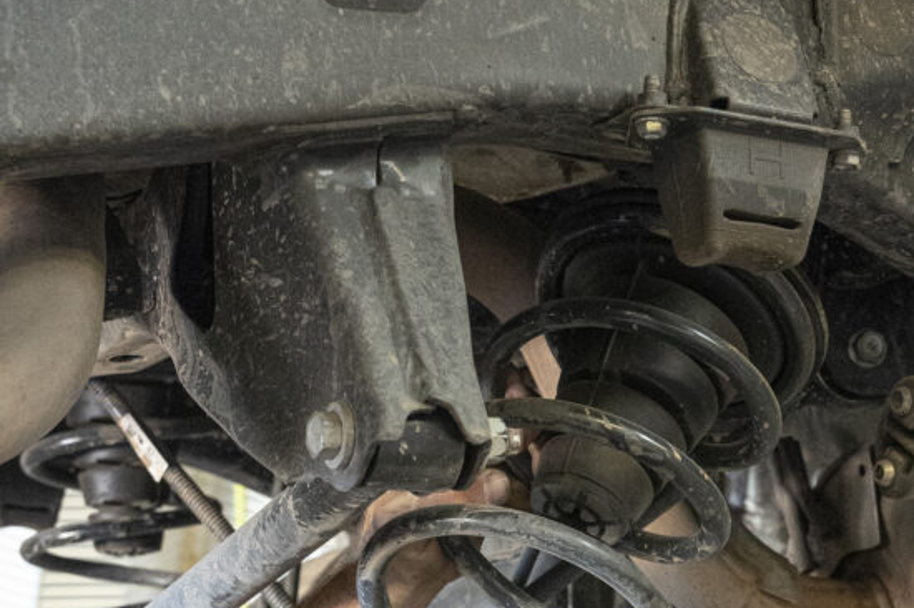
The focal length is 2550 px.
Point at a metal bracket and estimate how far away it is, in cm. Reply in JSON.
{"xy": [333, 308], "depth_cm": 110.5}
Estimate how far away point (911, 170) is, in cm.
122.6
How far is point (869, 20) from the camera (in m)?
1.195
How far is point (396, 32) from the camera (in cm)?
108.8
